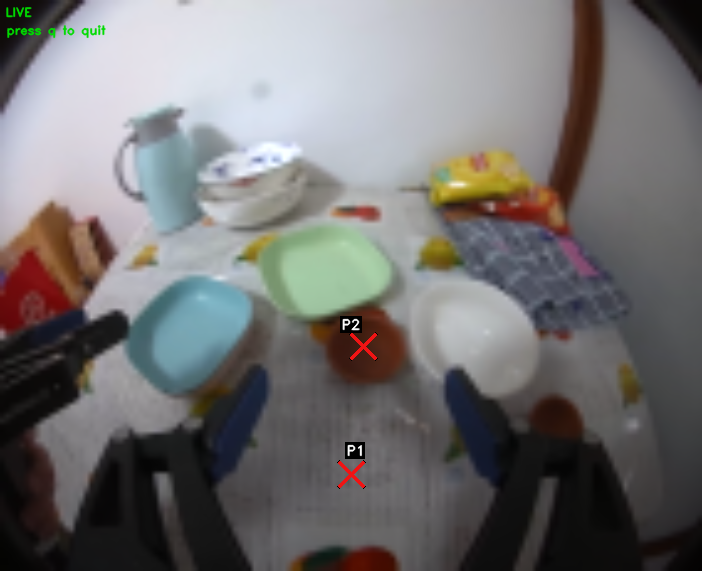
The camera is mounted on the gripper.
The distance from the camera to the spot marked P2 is 25 cm.
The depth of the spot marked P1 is 18 cm.
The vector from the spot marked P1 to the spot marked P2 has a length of 12 cm.
